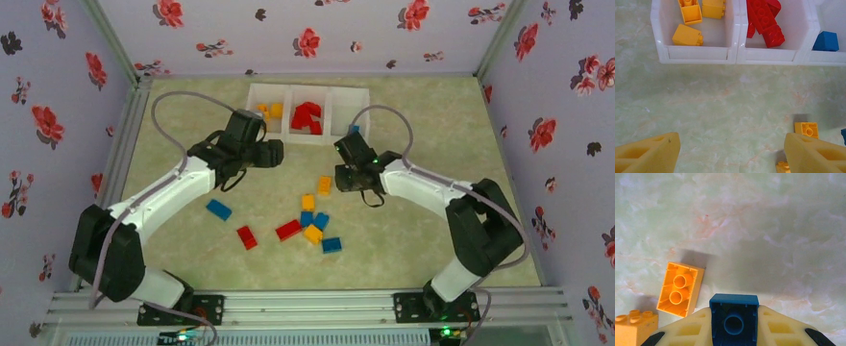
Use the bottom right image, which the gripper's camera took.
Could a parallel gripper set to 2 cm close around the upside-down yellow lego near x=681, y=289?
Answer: no
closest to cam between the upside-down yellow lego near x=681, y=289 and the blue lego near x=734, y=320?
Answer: the blue lego
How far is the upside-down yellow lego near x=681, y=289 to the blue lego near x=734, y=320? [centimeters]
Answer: about 7.0 cm
